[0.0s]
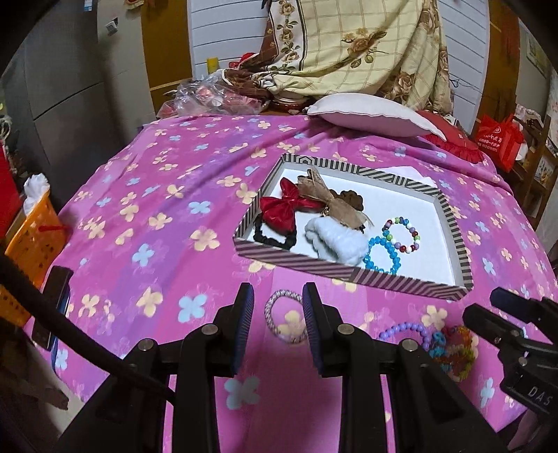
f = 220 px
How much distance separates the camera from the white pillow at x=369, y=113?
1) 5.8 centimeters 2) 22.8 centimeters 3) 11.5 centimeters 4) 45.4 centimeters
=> 4
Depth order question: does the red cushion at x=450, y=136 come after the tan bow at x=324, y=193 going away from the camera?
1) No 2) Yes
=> 2
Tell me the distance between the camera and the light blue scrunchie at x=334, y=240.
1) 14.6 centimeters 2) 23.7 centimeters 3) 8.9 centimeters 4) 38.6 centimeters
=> 2
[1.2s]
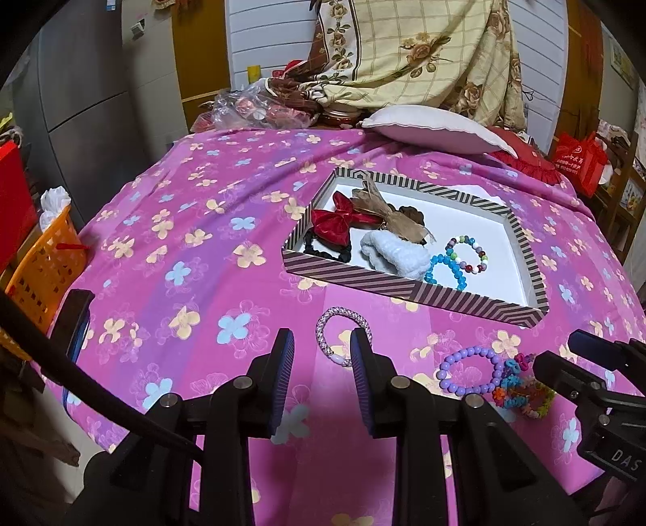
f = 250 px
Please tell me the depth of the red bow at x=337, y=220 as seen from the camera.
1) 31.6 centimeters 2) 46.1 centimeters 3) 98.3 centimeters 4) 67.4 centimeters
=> 1
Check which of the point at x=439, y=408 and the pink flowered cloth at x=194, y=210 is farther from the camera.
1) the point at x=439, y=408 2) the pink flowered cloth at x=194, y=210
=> 2
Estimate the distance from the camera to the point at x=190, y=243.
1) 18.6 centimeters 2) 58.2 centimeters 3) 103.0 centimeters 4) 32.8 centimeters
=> 4
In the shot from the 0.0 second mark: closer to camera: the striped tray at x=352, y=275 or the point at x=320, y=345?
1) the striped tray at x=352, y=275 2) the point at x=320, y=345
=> 2
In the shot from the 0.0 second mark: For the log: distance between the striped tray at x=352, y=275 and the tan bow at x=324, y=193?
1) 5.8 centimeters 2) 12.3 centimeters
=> 2
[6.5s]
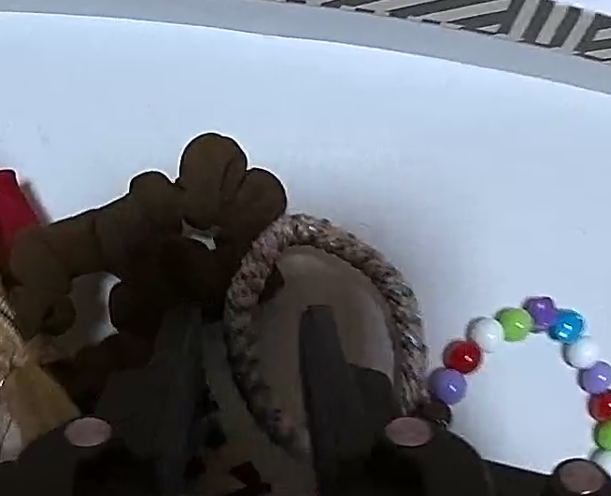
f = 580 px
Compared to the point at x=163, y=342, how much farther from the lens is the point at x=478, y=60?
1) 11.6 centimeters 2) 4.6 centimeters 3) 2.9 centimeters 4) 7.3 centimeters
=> 4
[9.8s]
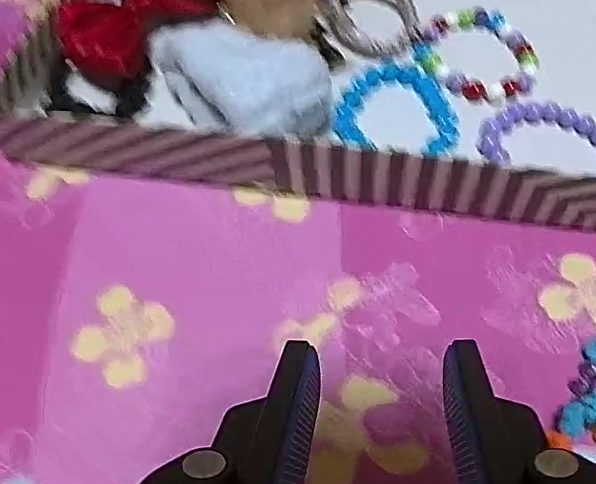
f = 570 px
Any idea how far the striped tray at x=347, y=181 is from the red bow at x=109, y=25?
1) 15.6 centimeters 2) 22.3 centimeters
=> 1
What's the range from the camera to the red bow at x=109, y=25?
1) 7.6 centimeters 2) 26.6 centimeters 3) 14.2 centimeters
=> 2
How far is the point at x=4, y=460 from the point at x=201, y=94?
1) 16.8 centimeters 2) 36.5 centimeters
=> 1
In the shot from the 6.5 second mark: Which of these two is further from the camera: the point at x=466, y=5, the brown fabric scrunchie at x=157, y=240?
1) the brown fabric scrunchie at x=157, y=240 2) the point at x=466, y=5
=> 2
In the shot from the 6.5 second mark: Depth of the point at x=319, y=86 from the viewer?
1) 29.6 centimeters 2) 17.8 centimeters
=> 2
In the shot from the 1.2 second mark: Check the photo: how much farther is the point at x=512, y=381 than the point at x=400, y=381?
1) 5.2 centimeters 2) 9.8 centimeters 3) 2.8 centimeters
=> 2
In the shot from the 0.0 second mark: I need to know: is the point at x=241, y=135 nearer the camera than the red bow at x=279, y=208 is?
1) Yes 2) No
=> 2
